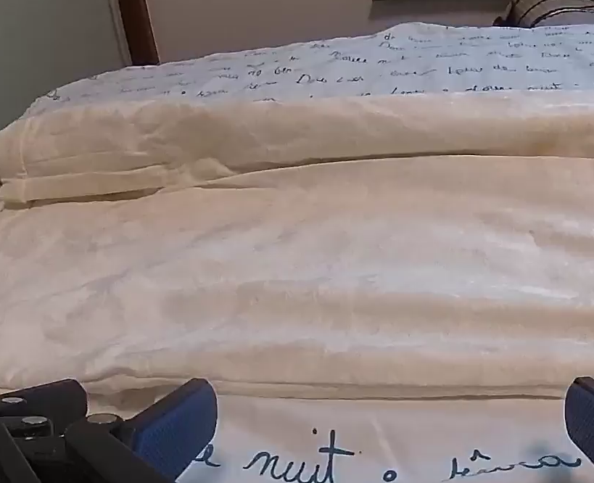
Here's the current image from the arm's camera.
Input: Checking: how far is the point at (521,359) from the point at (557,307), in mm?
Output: 30 mm
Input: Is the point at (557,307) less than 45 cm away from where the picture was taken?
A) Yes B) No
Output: A
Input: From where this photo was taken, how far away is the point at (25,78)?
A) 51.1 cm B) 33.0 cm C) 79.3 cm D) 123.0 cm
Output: D
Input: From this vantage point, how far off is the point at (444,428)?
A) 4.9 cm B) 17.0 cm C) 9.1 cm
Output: B
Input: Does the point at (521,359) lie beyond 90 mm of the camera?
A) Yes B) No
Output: A
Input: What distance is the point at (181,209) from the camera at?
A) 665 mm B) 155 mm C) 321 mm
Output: C
